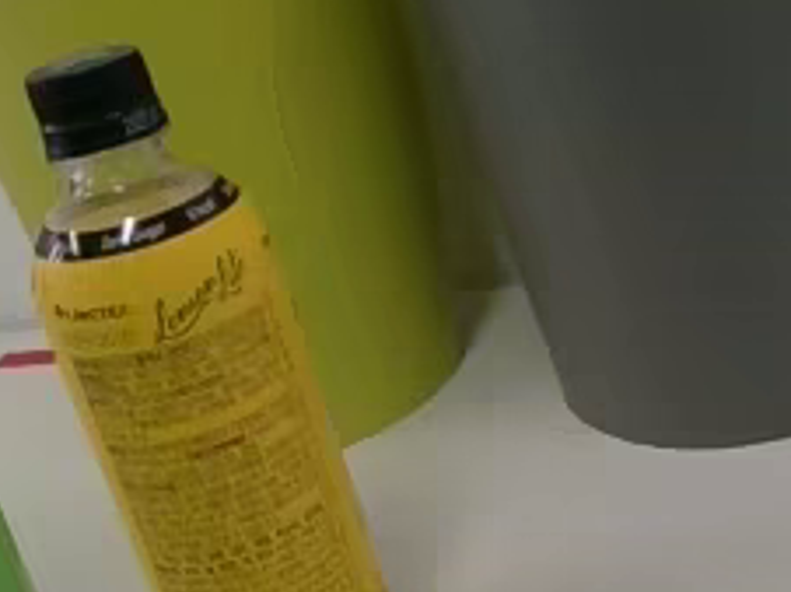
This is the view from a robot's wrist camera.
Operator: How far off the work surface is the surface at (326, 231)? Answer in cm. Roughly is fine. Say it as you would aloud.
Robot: nine centimetres
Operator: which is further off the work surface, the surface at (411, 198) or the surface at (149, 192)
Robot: the surface at (149, 192)
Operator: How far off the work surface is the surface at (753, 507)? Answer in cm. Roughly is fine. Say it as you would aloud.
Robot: zero centimetres
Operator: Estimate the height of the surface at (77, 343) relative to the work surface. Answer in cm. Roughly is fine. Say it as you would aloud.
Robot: fourteen centimetres
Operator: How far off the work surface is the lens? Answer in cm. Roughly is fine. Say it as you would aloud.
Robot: twenty-seven centimetres
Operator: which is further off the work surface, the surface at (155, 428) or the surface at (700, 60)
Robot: the surface at (700, 60)
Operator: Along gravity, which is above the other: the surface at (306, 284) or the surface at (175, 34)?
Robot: the surface at (175, 34)
